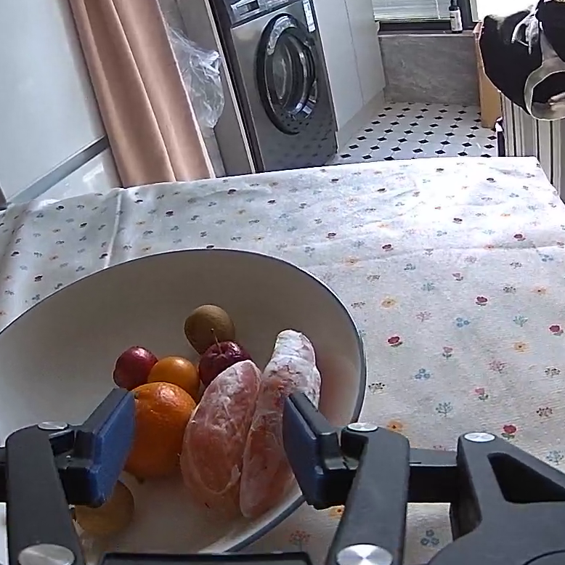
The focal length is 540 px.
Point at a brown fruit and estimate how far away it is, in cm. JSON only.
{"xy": [208, 325], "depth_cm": 27.4}
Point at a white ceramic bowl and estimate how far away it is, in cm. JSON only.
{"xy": [46, 368], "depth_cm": 29.7}
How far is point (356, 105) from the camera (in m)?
2.322
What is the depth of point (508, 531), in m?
0.056
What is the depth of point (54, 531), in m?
0.062
